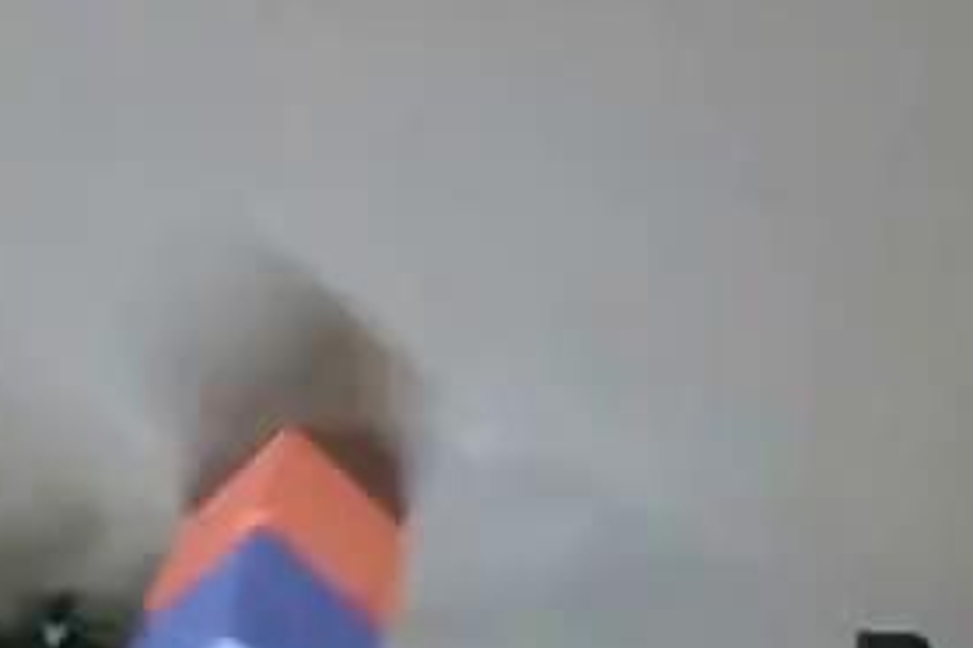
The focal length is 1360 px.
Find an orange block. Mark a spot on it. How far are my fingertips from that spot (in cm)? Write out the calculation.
Where the fingertips would meet: at (465, 642), depth ≈ 15.6 cm
Orange block: at (292, 492), depth ≈ 48.1 cm
Forward = object depth - fingertip depth = 48.1 - 15.6 = 32.5 cm
Right of the fingertips ≈ -7.9 cm
Down from the fingertips ≈ 6.1 cm
Total distance = sqrt(forward^2 + right^2 + down^2) = sqrt(32.5^2 + (-7.9)^2 + 6.1^2) = 34.0 cm
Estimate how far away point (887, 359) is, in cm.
50.5
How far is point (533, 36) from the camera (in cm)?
46.5
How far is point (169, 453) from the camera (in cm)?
51.4
